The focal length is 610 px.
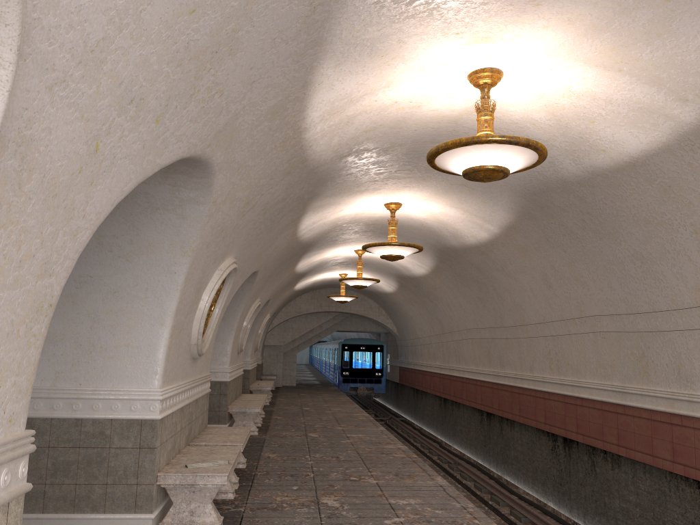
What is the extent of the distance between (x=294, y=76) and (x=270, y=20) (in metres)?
0.90

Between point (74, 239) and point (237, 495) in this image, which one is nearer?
point (74, 239)

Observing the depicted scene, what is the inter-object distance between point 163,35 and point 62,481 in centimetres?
416

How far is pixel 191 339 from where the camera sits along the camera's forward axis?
21.4 feet

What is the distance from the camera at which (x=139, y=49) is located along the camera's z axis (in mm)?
2411

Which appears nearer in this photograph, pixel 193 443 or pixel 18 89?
pixel 18 89

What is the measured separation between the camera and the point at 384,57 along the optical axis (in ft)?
15.0

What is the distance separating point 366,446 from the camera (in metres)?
10.3

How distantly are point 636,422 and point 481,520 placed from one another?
311 centimetres

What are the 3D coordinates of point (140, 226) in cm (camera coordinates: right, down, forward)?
(-171, -29, 494)

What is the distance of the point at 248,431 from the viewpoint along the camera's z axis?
315 inches

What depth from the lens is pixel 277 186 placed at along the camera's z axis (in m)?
6.36

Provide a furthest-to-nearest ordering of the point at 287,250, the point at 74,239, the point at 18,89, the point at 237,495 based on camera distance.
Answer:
the point at 287,250
the point at 237,495
the point at 74,239
the point at 18,89

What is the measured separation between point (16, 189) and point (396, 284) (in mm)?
16492

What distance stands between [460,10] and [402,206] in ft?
19.9

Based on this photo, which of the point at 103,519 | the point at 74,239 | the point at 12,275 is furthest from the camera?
the point at 103,519

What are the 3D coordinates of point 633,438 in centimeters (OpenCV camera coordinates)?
(368, 229, 787)

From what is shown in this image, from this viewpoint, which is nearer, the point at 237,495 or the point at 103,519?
the point at 103,519

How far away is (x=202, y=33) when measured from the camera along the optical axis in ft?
9.05

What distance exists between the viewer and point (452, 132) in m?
6.69

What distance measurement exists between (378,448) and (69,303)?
20.3ft

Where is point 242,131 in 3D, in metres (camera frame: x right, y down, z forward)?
(-0.75, -0.91, 4.21)

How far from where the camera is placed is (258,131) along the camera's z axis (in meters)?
4.49
